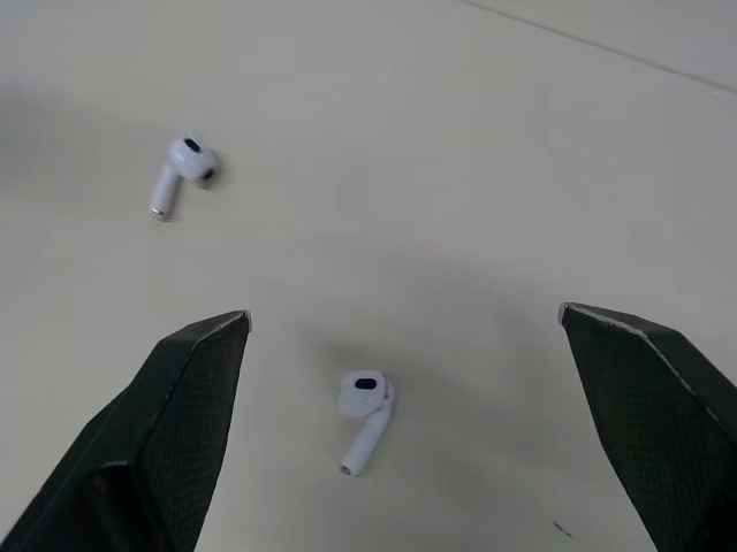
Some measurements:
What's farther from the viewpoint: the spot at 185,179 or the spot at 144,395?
That's the spot at 185,179.
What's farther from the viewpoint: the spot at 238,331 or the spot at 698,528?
That's the spot at 238,331.
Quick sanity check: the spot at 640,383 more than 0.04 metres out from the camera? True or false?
True
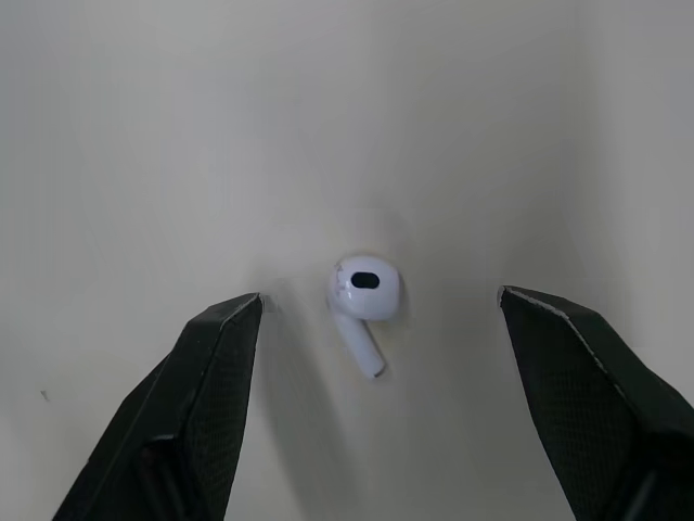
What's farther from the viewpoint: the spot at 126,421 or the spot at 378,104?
That's the spot at 378,104.
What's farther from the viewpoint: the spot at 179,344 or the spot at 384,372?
That's the spot at 384,372.
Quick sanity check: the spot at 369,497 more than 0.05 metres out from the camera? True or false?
True
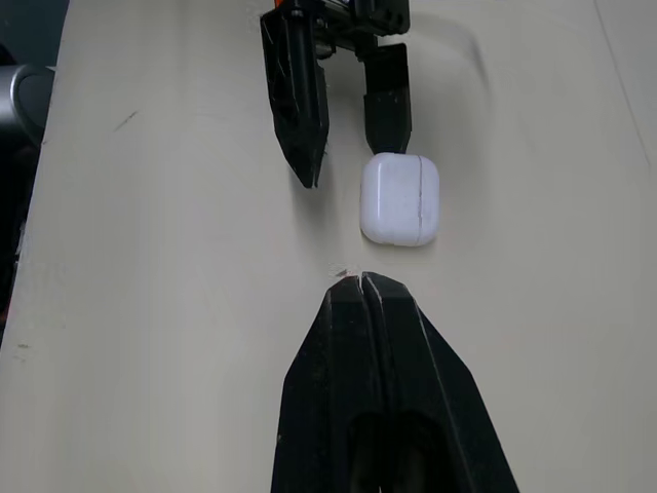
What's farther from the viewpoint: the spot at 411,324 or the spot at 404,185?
That's the spot at 404,185.
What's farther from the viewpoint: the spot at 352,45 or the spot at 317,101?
That's the spot at 352,45.
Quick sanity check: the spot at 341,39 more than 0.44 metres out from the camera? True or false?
False
